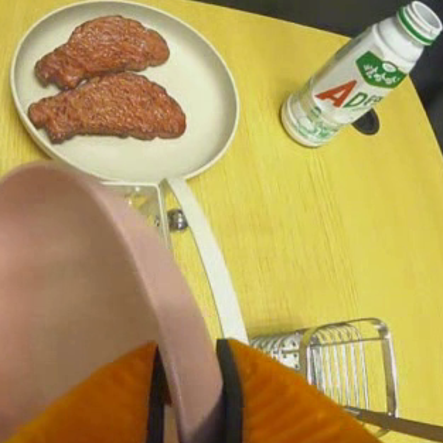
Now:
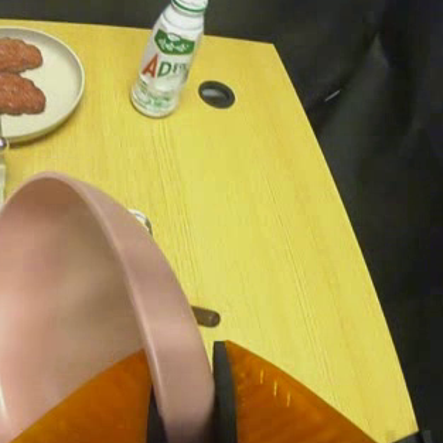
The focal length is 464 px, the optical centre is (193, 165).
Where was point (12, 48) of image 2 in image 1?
[128, 34]
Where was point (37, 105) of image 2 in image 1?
[176, 126]
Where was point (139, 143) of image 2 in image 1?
[299, 182]
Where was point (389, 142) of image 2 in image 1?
out of view
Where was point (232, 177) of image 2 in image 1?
[391, 226]
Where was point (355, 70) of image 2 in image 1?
out of view
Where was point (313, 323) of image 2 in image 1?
out of view
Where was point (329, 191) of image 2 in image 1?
out of view
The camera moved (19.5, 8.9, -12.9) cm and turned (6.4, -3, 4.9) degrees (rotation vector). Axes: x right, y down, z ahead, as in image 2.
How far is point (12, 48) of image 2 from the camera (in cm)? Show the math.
Match in image 1: (128, 34)
Lens distortion: too large to triangulate
Estimated depth: about 57.1 cm
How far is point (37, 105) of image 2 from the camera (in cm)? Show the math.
Match in image 1: (176, 126)
Lens distortion: too large to triangulate
Estimated depth: about 52.9 cm
